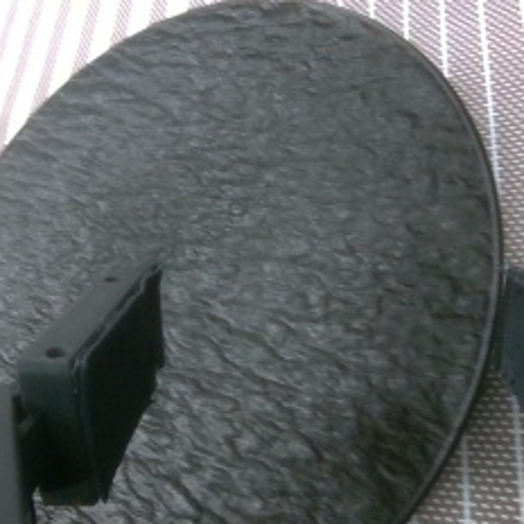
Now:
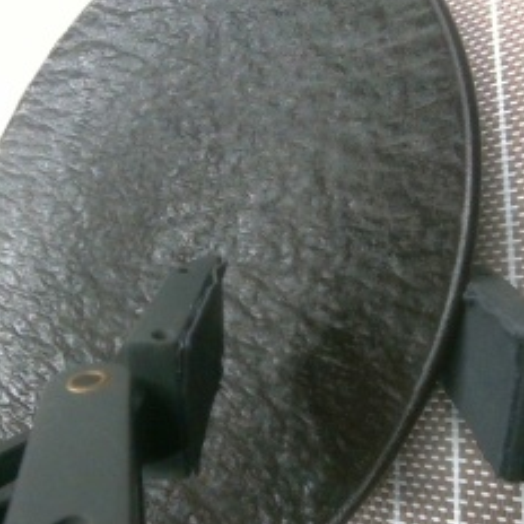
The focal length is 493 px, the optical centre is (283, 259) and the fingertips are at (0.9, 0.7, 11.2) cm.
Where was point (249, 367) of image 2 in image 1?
[280, 403]
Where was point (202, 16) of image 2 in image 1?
[230, 81]
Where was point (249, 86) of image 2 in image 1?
[277, 151]
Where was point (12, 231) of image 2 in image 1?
[2, 255]
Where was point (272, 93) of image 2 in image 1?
[300, 160]
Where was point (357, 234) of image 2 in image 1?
[388, 294]
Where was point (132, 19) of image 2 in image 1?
[155, 70]
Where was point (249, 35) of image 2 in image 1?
[279, 105]
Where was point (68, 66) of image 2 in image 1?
[81, 102]
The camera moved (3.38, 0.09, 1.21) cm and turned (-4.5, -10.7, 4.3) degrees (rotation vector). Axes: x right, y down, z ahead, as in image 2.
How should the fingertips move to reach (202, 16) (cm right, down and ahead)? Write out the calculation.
In image 1: (230, 81)
Lens distortion: small
Without the rotation = (230, 81) rotated by (4.5, 10.7, -4.3) degrees = (307, 38)
Parallax in x = 307 - 202 = 105 px
Pixels from centre = 307 - 283 = 24 px
Depth = (focal length × move right - pixels from centre × move ahead) / parallax = (493 × 3.38 - 24 × 1.21) / 105 = (1666.34 - 29.04) / 105 = 1637.3 / 105 = 15.6 cm
Right of the camera = (x - centre x) × depth / focal length = (202 - 283) × 15.6 / 493 = -2.6 cm
Down from the camera = (y - centre y) × depth / focal length = (16 - 259) × 15.6 / 493 = -7.7 cm
From the fingertips = (right, down, depth) - fingertips = (-2.6, -7.7, 15.6) - (0.9, 0.7, 11.2) = (-3.5, -8.4, 4.4) cm
Between the fingers? no
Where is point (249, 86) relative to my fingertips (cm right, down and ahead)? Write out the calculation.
In image 1: (277, 151)
Lens distortion: small
Without the rotation = (277, 151) rotated by (4.5, 10.7, -4.3) degrees = (361, 105)
Parallax in x = 361 - 249 = 112 px
Pixels from centre = 361 - 283 = 78 px
Depth = (focal length × move right - pixels from centre × move ahead) / parallax = (493 × 3.38 - 78 × 1.21) / 112 = (1666.34 - 94.38) / 112 = 1571.96 / 112 = 14.0 cm
Right of the camera = (x - centre x) × depth / focal length = (249 - 283) × 14.0 / 493 = -1.0 cm
Down from the camera = (y - centre y) × depth / focal length = (86 - 259) × 14.0 / 493 = -4.9 cm
From the fingertips = (right, down, depth) - fingertips = (-1.0, -4.9, 14.0) - (0.9, 0.7, 11.2) = (-1.9, -5.6, 2.8) cm
Between the fingers? no
